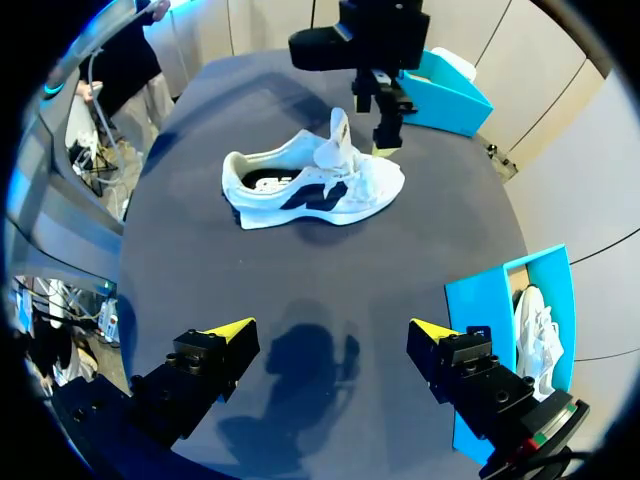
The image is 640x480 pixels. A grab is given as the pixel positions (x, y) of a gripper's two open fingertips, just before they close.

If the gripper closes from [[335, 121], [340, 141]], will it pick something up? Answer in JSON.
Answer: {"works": false, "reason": "finger_hits_object"}

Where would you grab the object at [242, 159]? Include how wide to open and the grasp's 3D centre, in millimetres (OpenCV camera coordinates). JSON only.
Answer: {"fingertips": [[321, 131], [353, 131]], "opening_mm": 42, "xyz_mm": [5, -151, 247]}

